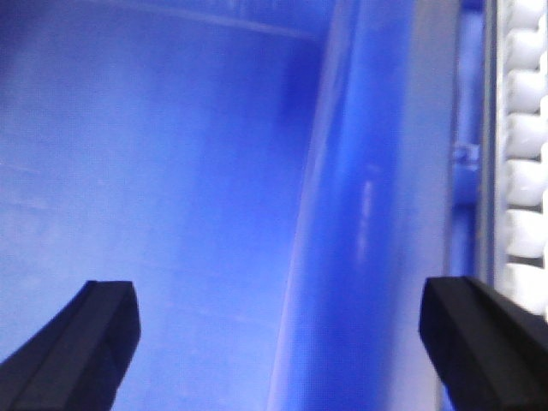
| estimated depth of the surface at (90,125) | 279 mm |
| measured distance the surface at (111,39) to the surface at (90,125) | 65 mm |
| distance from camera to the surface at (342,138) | 204 mm |
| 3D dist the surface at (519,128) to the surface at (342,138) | 152 mm |
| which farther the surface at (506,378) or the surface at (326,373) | The surface at (326,373) |
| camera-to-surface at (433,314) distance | 106 mm |
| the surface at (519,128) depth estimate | 283 mm |
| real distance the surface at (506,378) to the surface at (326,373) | 96 mm |
